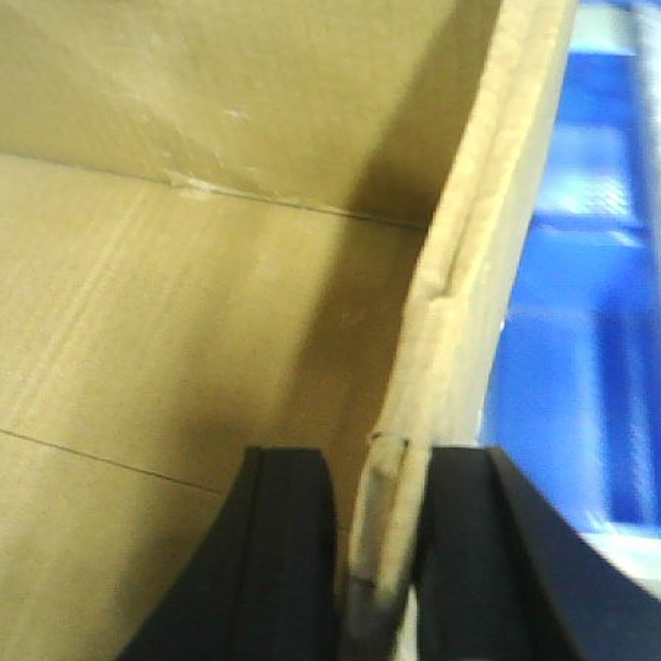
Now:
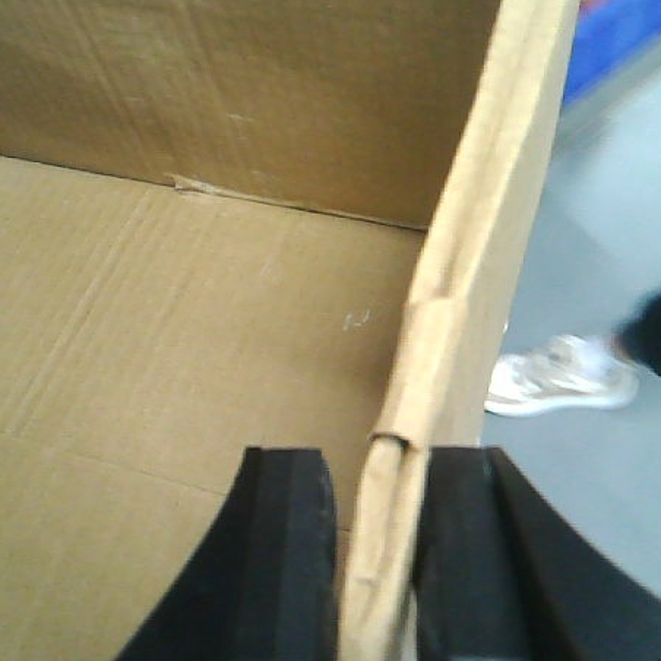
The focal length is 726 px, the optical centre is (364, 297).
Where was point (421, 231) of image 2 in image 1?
[419, 229]
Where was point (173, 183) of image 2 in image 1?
[169, 180]
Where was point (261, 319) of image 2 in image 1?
[256, 315]
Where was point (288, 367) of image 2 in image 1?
[284, 363]
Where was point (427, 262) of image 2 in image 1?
moved
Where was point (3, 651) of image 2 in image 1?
out of view
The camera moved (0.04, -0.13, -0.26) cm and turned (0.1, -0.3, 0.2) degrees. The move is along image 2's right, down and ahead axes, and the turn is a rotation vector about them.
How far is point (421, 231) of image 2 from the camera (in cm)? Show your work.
Same point in image 1: (419, 229)
Lens distortion: small
Corrected for the turn = (419, 229) rotated by (-0.1, 0.3, -0.2) degrees = (423, 230)
Parallax in x = 423 - 421 = 2 px, too small to triangulate
Depth by eye ~ 35.9 cm
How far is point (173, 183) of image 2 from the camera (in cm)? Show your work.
Same point in image 1: (169, 180)
Lens distortion: small
Corrected for the turn = (169, 180) rotated by (-0.1, 0.3, -0.2) degrees = (173, 182)
Parallax in y = 182 - 183 = -1 px, too small to triangulate
Depth by eye ~ 37.7 cm
